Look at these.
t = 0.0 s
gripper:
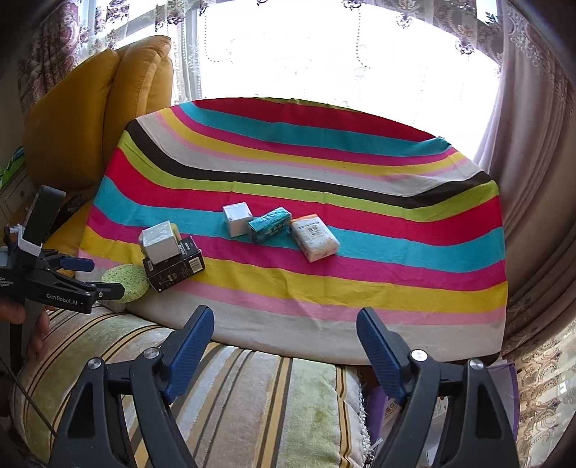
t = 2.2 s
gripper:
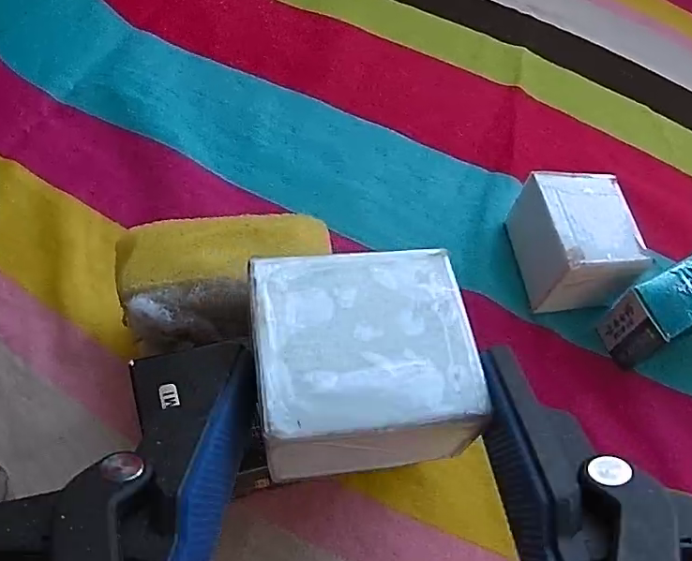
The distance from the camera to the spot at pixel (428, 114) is twenty-seven centimetres.
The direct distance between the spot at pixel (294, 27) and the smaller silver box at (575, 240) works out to nineteen centimetres.
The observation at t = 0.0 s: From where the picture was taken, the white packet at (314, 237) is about thirty-three centimetres away.
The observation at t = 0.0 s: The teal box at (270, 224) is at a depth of thirty-four centimetres.
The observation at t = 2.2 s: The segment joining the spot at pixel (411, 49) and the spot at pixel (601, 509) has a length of twenty-seven centimetres.
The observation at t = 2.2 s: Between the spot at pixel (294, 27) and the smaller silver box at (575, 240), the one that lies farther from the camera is the spot at pixel (294, 27).
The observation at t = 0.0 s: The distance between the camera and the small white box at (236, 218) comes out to thirty-four centimetres.
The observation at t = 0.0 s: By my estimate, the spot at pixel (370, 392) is twenty-two centimetres from the camera.
